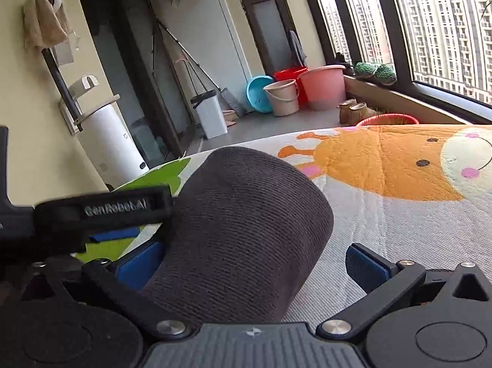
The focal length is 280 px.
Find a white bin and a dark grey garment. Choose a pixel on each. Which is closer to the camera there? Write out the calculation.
White bin: at (205, 103), depth ≈ 229.2 cm
Dark grey garment: at (299, 54), depth ≈ 257.9 cm
Compare the depths: 229.2 < 257.9
Closer: white bin
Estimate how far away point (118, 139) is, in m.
0.69
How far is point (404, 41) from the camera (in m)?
1.27
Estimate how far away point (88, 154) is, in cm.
69.3
